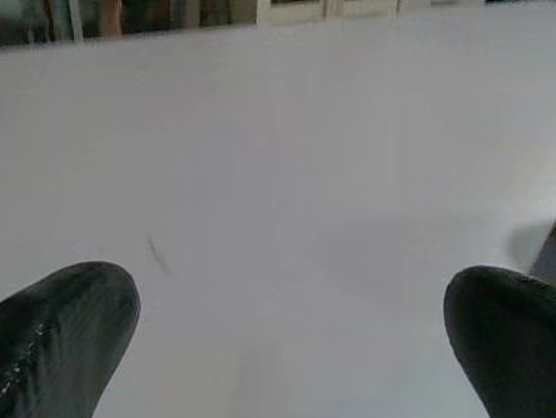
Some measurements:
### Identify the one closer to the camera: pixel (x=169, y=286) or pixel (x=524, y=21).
Pixel (x=169, y=286)

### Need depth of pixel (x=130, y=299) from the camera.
10.2 centimetres

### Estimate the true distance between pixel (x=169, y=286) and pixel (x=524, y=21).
83.2 centimetres

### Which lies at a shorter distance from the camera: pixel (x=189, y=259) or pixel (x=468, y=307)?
Pixel (x=468, y=307)

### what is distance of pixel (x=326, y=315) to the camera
21.7 centimetres

